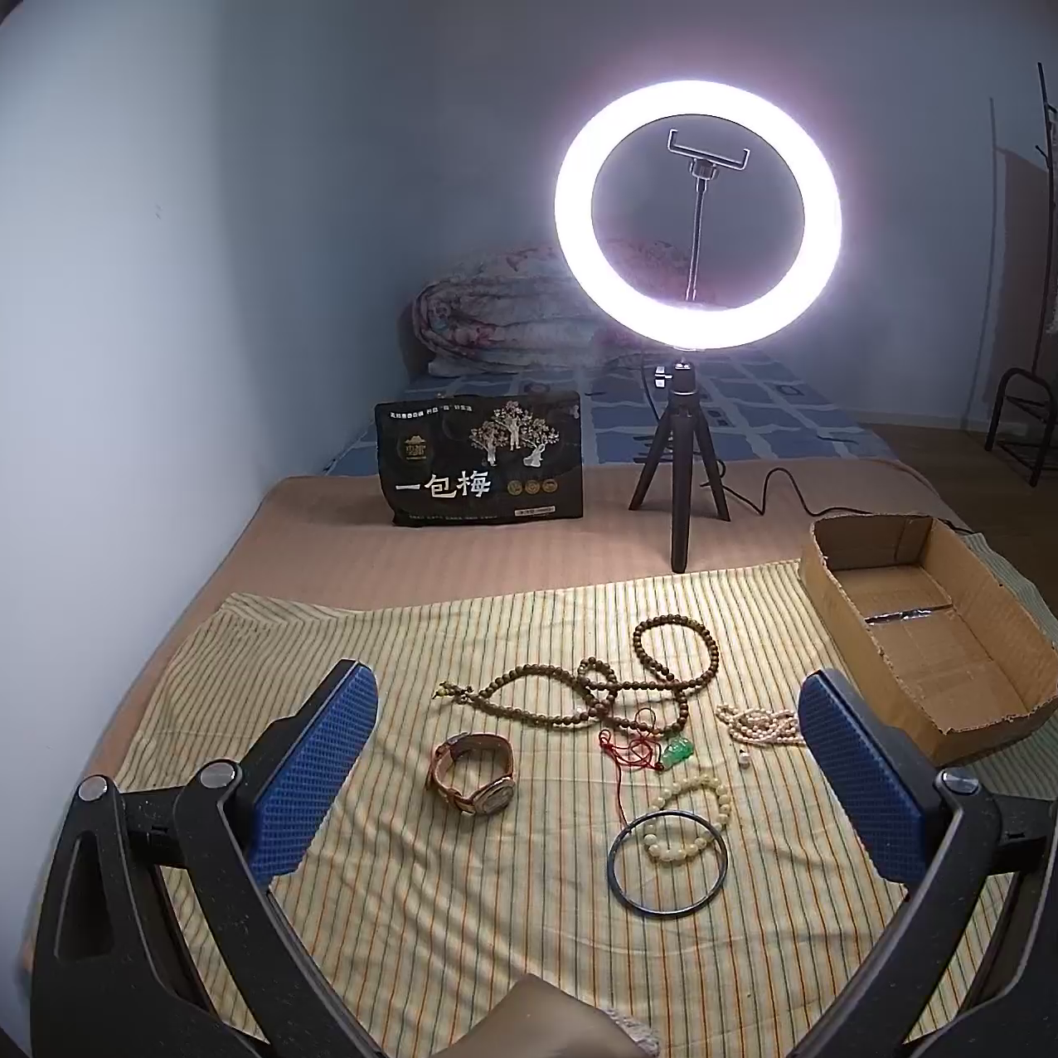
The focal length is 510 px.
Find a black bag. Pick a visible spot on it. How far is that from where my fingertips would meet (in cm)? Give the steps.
Where the fingertips would meet: pixel (581, 656), depth ≈ 13.1 cm
Black bag: pixel (486, 469), depth ≈ 57.6 cm
Ahead = object depth - fingertip depth = 57.6 - 13.1 = 44.5 cm
Right of the fingertips ≈ -10.9 cm
Down from the fingertips ≈ -9.6 cm
Straight-line distance = sqrt(ahead^2 + right^2 + down^2) = sqrt(44.5^2 + (-10.9)^2 + (-9.6)^2) = 46.8 cm
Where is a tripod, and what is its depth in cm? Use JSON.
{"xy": [681, 431], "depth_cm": 50.1}
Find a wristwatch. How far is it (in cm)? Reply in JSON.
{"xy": [475, 776], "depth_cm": 31.4}
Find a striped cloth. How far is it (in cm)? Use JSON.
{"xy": [415, 871], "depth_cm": 25.1}
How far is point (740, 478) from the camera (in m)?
0.69
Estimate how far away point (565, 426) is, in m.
0.56
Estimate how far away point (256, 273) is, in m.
0.56
